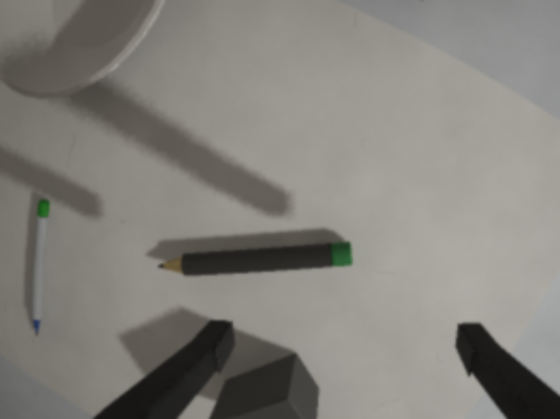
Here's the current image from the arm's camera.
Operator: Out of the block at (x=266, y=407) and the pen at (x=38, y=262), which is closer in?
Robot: The block.
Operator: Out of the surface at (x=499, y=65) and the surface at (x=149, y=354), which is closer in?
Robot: The surface at (x=499, y=65).
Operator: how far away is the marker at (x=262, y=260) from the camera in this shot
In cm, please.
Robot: 21.3 cm.
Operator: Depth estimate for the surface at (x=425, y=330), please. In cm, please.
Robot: 22.1 cm.
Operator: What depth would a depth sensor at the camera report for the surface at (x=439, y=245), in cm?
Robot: 21.1 cm.
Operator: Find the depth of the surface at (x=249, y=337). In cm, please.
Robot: 23.7 cm.
